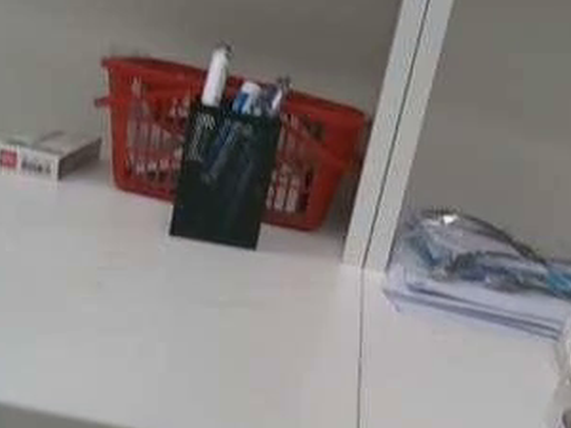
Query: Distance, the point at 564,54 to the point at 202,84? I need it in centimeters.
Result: About 40.6 cm.
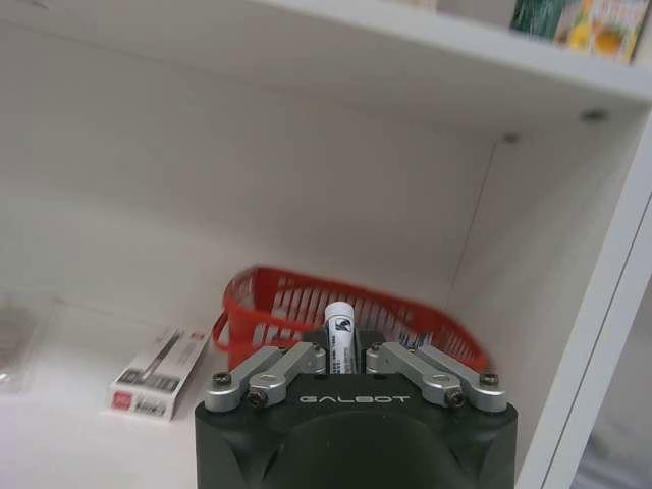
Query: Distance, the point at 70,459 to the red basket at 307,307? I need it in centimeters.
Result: About 28.0 cm.
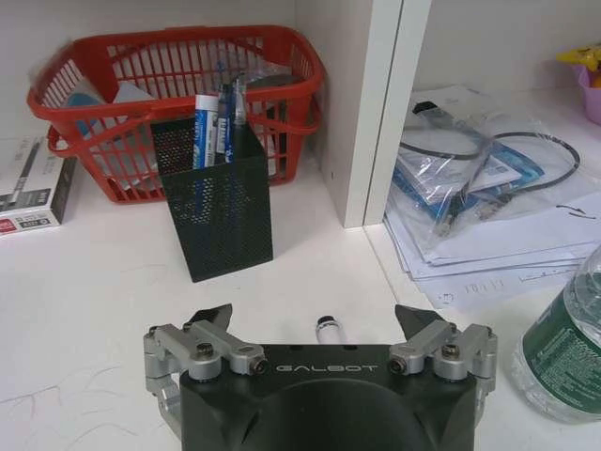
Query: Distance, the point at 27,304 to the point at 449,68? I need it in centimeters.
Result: About 55.8 cm.
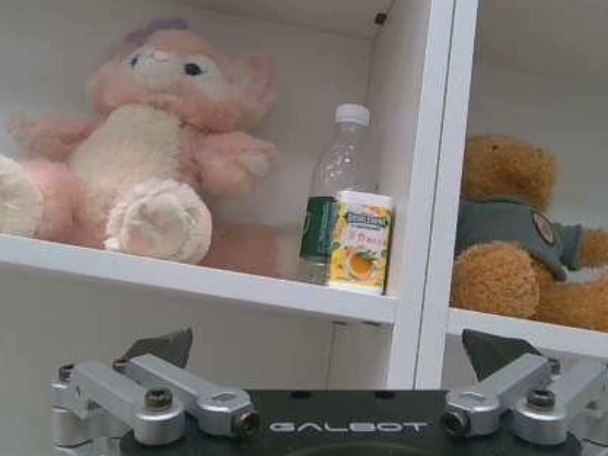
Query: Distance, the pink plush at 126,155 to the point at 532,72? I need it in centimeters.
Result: About 50.0 cm.
